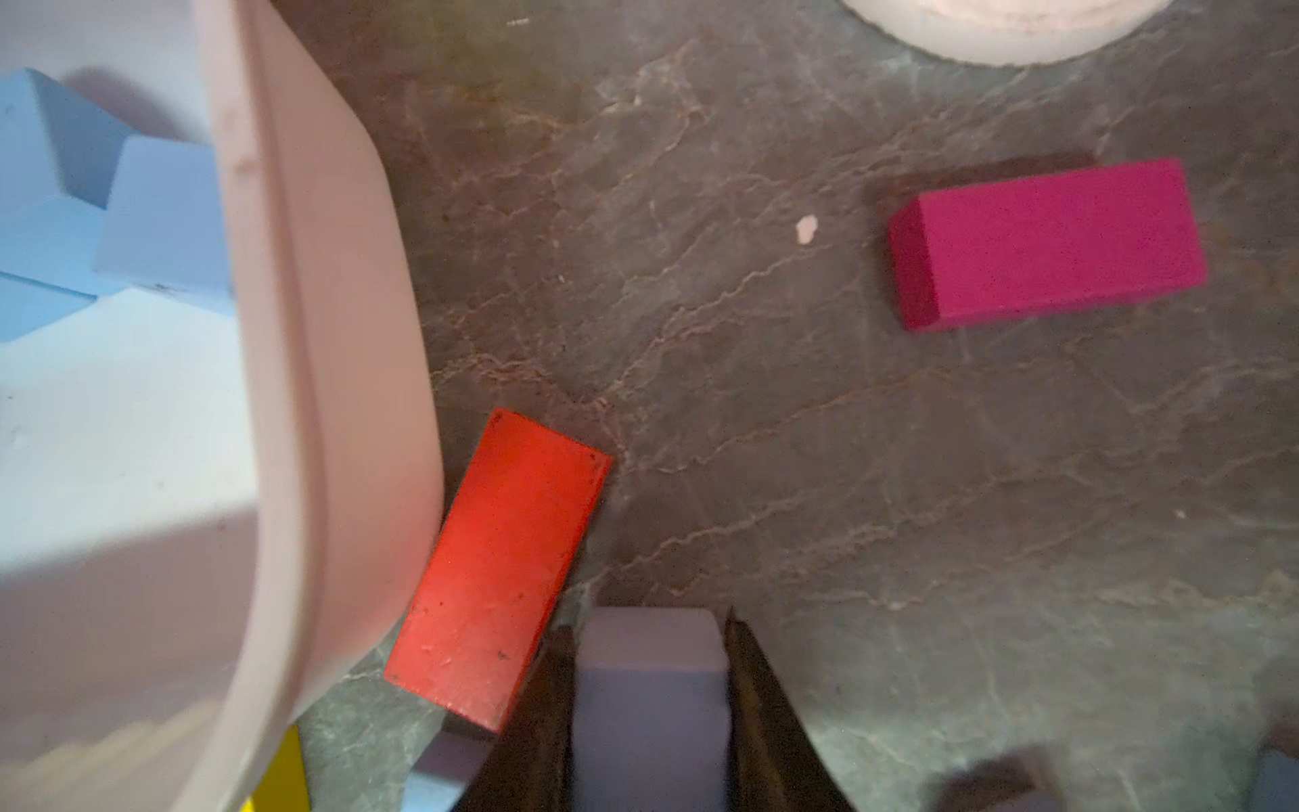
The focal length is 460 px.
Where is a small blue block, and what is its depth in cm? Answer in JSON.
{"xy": [650, 704], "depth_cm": 7.7}
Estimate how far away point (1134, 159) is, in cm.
11.9
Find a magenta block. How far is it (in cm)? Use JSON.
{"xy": [1046, 242], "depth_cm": 10.3}
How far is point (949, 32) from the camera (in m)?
0.117
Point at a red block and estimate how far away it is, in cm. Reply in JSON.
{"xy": [499, 569], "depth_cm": 10.0}
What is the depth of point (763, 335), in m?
0.119
